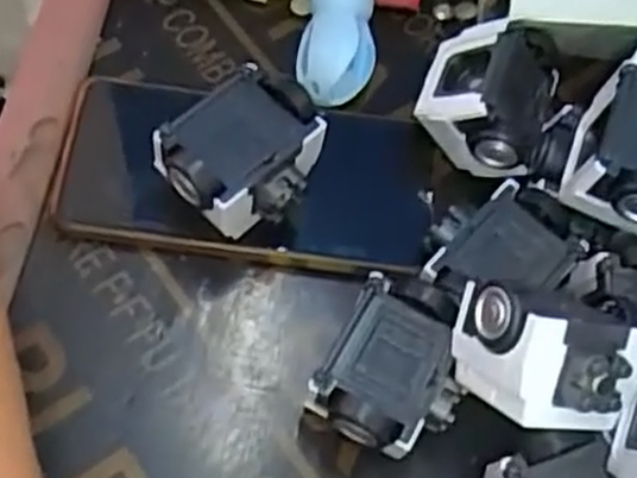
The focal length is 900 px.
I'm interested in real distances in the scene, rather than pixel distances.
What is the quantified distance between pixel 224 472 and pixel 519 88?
20.5cm

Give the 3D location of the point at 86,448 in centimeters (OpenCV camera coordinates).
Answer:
(-8.9, 8.0, 34.2)

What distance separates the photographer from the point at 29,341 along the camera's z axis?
1.178ft

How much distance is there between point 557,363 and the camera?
11.85 inches

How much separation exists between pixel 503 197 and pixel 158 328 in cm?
15.0

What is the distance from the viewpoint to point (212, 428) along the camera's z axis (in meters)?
0.351

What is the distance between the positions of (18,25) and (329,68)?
361mm

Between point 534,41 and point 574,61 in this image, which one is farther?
point 574,61

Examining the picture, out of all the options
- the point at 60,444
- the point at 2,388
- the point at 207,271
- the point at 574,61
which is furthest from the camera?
the point at 574,61

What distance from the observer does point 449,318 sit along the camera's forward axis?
0.337 m

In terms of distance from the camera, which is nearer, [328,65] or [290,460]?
[290,460]

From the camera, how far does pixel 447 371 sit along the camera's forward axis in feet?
1.097

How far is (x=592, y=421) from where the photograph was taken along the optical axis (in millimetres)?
308

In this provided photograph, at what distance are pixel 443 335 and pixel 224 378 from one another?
0.090m

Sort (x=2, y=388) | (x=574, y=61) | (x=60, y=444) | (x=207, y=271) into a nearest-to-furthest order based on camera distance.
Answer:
1. (x=2, y=388)
2. (x=60, y=444)
3. (x=207, y=271)
4. (x=574, y=61)

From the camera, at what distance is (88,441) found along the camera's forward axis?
34.4 cm

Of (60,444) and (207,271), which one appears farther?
(207,271)

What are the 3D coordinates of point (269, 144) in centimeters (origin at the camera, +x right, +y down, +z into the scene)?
(-1.9, -3.6, 34.6)

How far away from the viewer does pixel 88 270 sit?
375mm

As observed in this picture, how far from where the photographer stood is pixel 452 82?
1.301 feet

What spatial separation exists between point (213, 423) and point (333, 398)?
0.187ft

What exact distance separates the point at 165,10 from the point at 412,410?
0.769ft

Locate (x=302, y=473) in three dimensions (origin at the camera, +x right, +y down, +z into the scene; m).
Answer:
(-0.006, 0.092, 0.351)
